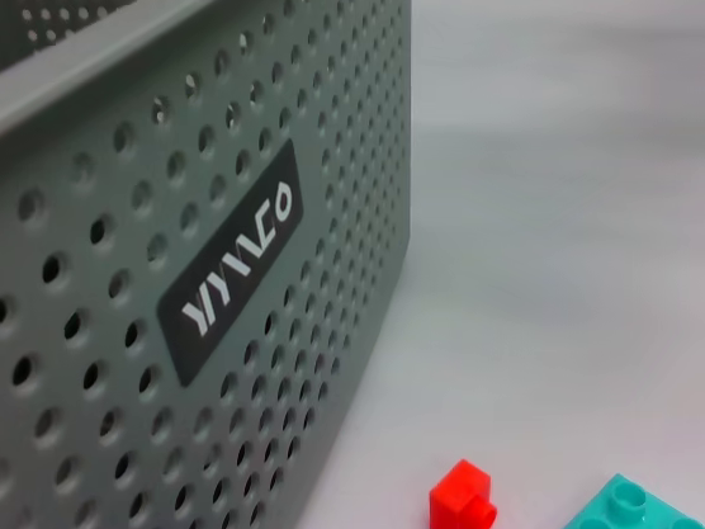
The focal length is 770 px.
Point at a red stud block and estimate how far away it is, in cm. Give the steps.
Location: (460, 508)
Opposite edges: (430, 496), (488, 496)
Apparent size = 488 - 430 = 58 px
True size ≈ 1.7 cm
Distance = focal length × true size / apparent size = 770 × 1.7 / 58 = 22.6 cm
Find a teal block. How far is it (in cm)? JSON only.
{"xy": [621, 508], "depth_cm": 20.5}
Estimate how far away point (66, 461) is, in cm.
11.8
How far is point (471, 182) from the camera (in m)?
0.374
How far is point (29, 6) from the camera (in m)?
0.366
